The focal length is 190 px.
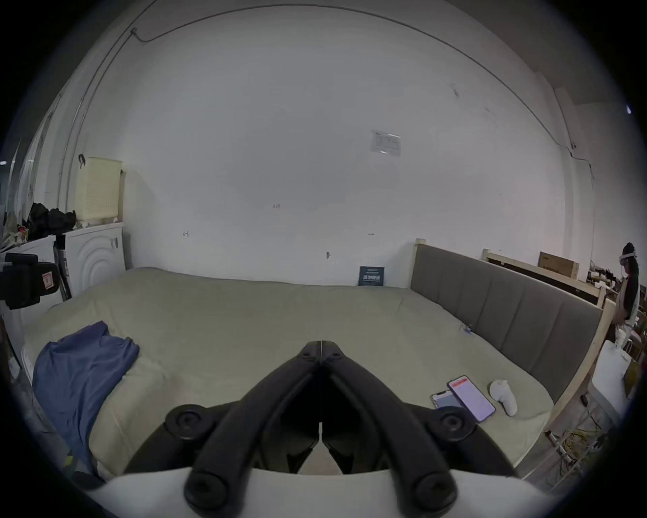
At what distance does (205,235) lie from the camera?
108.6 cm

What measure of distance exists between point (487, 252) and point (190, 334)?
6.883ft

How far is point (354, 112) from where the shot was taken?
101.7 cm

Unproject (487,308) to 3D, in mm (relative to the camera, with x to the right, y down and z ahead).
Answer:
(635, 189, 551)

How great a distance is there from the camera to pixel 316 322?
721 millimetres

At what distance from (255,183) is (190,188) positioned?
0.463 metres

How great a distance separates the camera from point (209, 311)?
674 mm

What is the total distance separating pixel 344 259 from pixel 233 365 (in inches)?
36.21

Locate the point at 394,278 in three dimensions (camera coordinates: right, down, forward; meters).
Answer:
(0.498, 0.135, 1.284)

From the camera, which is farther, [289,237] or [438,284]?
[289,237]

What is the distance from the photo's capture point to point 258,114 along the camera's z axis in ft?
3.125

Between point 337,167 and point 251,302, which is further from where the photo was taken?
point 337,167

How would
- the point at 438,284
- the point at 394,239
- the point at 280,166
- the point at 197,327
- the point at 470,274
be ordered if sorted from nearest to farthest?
the point at 197,327, the point at 470,274, the point at 438,284, the point at 280,166, the point at 394,239

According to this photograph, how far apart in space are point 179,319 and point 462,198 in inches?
75.49

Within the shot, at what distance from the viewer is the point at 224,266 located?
114.0cm

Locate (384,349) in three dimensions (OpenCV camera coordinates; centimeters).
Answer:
(20.0, 29.5, 56.4)

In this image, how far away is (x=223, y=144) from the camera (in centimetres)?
97.2

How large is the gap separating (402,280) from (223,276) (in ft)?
4.043

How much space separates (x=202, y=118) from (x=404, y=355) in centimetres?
170.8

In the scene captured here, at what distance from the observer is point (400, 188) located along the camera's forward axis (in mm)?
1161

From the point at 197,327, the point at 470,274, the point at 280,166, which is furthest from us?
the point at 280,166

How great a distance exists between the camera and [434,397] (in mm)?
353

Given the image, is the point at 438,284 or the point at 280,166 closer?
the point at 438,284
